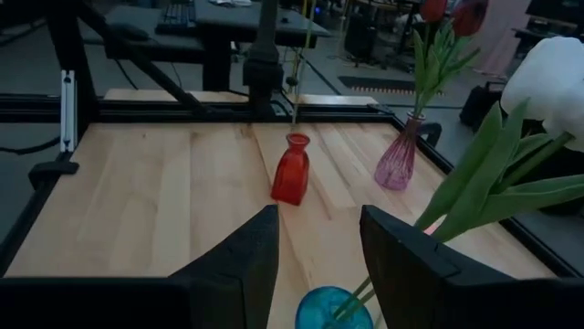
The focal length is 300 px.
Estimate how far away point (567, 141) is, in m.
0.147
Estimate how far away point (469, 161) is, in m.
0.176
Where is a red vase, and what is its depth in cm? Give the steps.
Location: (290, 181)
Edges: (285, 201), (303, 134)
Size in pixels = √((303 - 285)² + (201 - 134)²) = 69 px
True size ≈ 11.3 cm
Depth = focal length · true size / size in pixels = 300 · 11.3 / 69 = 49.1 cm
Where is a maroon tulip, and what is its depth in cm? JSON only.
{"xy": [467, 23], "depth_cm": 36.8}
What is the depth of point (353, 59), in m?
4.433
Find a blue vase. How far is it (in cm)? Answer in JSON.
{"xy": [323, 300], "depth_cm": 25.9}
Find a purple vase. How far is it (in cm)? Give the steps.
Location: (394, 170)
Edges: (388, 188), (413, 115)
Size in pixels = √((413 - 388)² + (188 - 115)²) = 77 px
True size ≈ 14.3 cm
Depth = focal length · true size / size in pixels = 300 · 14.3 / 77 = 55.7 cm
